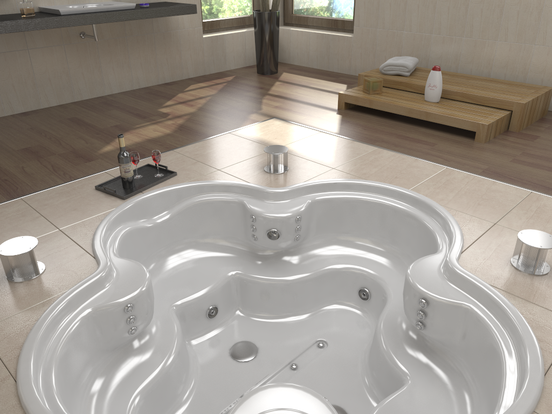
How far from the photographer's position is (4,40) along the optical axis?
12.5ft

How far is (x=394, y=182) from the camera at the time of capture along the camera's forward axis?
2.76m

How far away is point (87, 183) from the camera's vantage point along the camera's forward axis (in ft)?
9.16

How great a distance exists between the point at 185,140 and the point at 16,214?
1.29 metres

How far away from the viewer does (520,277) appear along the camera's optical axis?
6.36ft

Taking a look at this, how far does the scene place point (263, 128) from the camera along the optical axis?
3.65 meters

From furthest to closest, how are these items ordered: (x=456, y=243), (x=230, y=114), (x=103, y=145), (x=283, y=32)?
1. (x=283, y=32)
2. (x=230, y=114)
3. (x=103, y=145)
4. (x=456, y=243)

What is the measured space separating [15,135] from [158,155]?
1.51 m

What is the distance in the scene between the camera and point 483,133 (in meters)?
3.29

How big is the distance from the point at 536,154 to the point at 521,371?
78.7 inches

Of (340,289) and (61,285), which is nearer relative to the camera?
(61,285)

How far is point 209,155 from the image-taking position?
3166 mm

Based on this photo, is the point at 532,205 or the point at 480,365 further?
the point at 532,205

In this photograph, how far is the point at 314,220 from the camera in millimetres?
2758

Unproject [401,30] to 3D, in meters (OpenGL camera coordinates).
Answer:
(1.23, 1.72, -4.68)

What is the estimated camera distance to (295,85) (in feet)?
15.9

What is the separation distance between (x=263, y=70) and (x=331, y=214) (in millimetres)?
2991

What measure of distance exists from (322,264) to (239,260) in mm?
477

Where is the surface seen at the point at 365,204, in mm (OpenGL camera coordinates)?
(507, 14, -2717)

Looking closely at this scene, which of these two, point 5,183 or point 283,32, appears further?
point 283,32

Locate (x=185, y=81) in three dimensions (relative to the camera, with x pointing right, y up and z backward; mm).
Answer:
(-959, 1338, -5080)

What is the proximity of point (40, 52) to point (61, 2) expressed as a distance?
456 mm

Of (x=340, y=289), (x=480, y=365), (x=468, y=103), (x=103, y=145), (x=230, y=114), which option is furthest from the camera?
(x=230, y=114)
